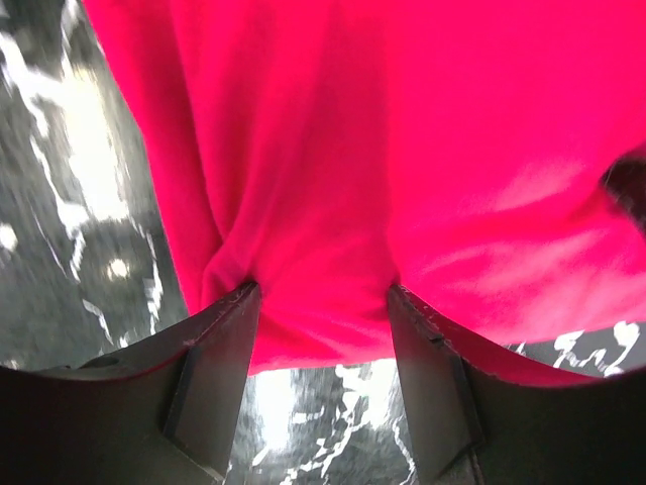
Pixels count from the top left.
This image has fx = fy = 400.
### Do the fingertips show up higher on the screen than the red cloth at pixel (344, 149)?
No.

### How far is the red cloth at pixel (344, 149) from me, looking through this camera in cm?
12.5 cm.

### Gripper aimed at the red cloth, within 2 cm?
No.

